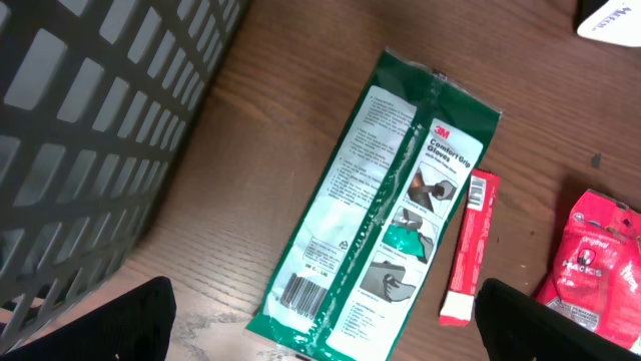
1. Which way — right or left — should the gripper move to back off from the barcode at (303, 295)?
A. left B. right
B.
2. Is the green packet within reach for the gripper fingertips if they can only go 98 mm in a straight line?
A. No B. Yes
A.
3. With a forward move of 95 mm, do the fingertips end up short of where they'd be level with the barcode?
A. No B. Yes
B.
